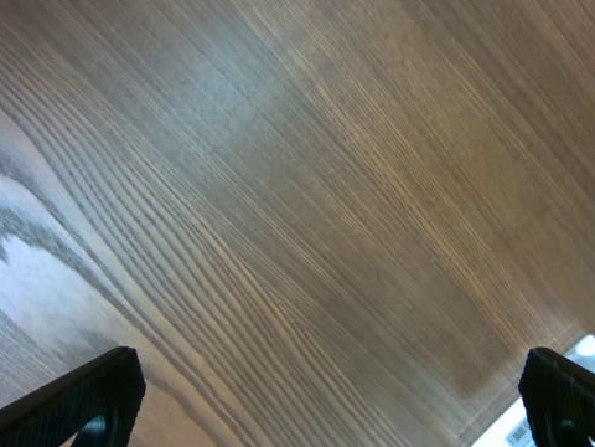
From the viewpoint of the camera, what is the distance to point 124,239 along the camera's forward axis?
304 mm

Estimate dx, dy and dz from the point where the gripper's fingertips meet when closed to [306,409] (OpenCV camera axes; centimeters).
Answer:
(0.0, 11.5, 22.7)

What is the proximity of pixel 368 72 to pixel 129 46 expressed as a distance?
0.565 feet

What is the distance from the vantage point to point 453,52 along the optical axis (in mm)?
305

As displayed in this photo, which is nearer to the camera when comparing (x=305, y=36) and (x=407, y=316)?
(x=305, y=36)

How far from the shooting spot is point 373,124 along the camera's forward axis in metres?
0.306

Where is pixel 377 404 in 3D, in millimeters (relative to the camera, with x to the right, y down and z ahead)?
(66, 149, 325)

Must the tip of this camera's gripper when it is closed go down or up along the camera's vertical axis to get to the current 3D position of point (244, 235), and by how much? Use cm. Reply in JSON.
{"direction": "up", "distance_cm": 2.5}

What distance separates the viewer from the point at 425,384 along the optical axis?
32.6cm

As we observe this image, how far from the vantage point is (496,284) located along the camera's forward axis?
322 millimetres

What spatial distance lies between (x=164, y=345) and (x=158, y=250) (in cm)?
7.3

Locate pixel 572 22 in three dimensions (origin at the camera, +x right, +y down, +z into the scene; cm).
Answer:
(22.5, -16.5, 30.7)

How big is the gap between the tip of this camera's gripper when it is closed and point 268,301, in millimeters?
222

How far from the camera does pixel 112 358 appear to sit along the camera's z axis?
3.51 inches

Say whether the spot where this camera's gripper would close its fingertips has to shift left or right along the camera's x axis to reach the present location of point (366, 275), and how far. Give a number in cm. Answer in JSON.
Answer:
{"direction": "right", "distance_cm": 4.7}

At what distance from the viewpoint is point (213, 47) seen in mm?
296

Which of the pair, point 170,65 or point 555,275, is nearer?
point 170,65

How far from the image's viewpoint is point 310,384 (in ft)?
1.052

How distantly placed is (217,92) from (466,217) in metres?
0.216

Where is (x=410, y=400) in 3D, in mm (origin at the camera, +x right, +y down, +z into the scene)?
(95, 147, 326)

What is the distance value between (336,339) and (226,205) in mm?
135

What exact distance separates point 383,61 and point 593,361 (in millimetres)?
312

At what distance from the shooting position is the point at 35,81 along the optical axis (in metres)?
0.293

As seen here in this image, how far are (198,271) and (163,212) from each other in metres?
0.050
